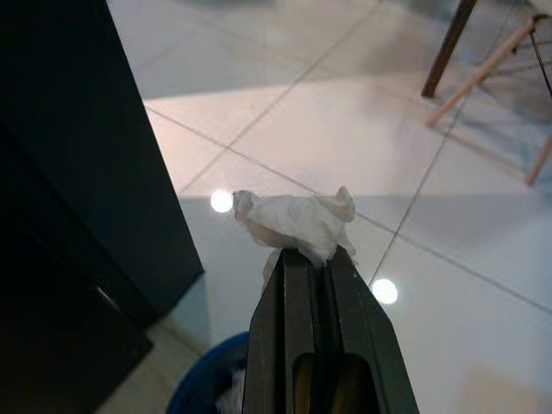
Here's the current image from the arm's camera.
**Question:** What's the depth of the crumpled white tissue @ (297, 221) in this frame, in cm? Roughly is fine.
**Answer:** I'd say 9 cm.

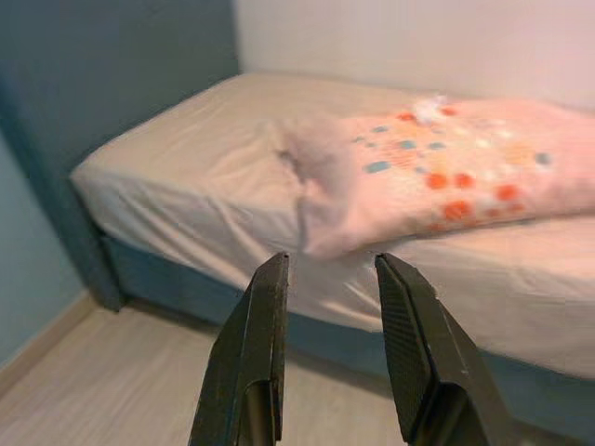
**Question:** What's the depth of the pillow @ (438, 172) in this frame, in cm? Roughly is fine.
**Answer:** I'd say 58 cm.

